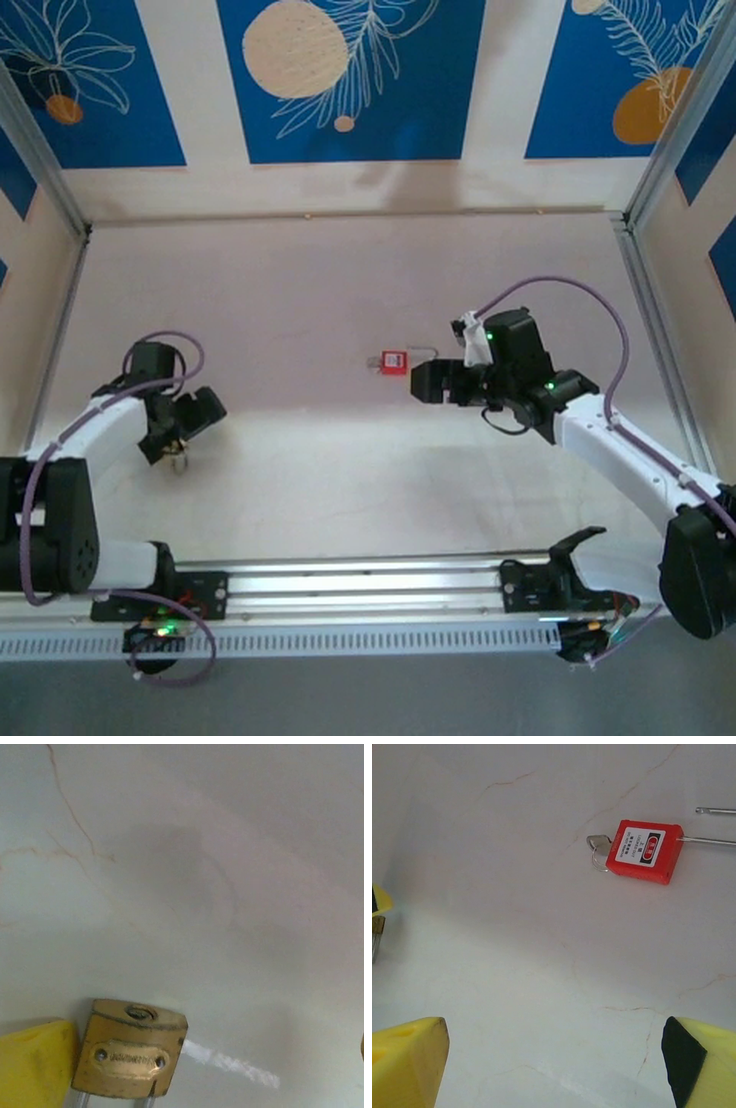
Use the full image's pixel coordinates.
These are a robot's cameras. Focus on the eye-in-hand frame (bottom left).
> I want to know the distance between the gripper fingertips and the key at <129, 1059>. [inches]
1 inch
